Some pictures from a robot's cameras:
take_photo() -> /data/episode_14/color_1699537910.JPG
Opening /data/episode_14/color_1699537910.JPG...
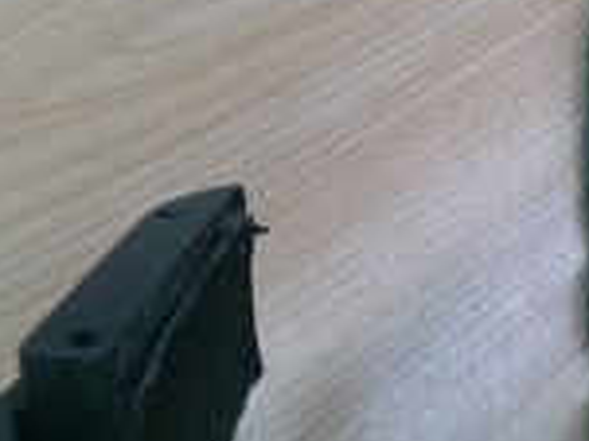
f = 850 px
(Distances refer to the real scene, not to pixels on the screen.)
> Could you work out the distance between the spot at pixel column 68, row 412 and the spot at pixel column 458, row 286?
Approximately 3.4 in.
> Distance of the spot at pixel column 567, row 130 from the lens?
5.9 in or so.
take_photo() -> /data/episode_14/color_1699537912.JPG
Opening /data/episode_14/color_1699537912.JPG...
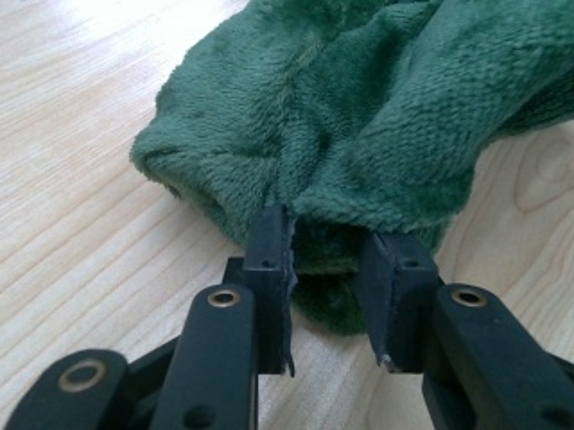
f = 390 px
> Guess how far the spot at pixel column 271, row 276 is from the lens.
Its depth is about 2.9 in.
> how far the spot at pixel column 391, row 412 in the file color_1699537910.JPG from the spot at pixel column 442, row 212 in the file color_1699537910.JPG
It comes to 1.4 in.
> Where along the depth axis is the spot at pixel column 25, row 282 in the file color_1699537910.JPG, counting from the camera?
Somewhere near 6.1 in.
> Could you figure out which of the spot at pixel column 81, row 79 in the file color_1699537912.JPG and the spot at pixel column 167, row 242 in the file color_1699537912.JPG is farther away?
The spot at pixel column 81, row 79 in the file color_1699537912.JPG is the more distant one.
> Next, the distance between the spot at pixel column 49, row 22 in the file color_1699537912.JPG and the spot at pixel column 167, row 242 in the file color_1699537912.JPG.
About 6.4 in, straight-line.
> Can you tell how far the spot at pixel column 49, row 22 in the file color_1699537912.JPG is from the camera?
8.3 in from the camera.
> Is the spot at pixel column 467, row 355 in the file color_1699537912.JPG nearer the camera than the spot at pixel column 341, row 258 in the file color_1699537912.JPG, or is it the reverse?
Pretty sure it's the spot at pixel column 467, row 355 in the file color_1699537912.JPG.
